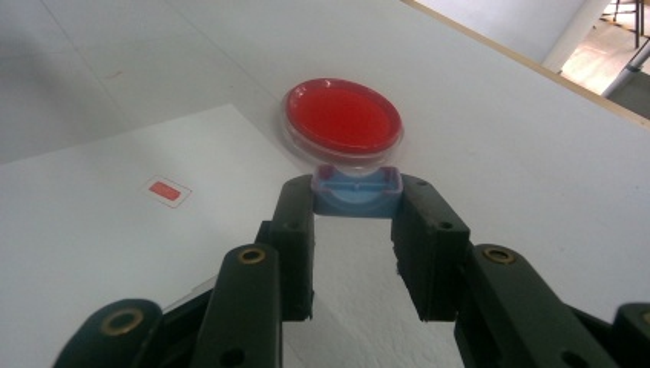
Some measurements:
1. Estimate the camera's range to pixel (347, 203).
0.082 metres.
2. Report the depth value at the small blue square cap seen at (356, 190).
0.083 metres.
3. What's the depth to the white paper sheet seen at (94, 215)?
0.146 metres.
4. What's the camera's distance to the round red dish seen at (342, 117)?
0.212 metres.
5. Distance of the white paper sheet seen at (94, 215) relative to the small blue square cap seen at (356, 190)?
0.126 metres.
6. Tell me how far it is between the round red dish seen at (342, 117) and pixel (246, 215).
0.091 metres.
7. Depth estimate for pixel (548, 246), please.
0.186 metres.
